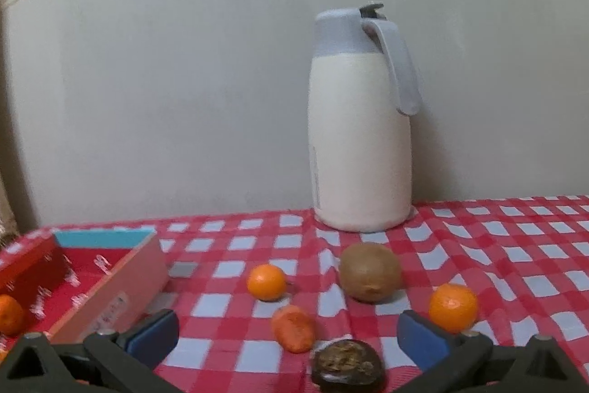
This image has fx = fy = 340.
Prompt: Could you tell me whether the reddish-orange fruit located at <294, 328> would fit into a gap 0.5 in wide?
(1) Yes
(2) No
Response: 2

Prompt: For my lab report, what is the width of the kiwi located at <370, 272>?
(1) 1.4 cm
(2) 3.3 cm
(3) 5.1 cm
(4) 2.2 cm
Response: 3

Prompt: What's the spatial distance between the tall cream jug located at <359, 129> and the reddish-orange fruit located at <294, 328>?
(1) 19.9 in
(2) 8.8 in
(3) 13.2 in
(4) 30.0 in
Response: 2

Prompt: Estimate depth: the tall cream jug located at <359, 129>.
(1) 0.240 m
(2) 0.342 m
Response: 2

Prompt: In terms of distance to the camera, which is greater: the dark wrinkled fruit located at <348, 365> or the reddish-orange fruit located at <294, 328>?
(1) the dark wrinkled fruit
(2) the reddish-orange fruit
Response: 2

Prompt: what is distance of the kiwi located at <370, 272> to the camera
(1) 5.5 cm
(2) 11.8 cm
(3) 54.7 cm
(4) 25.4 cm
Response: 4

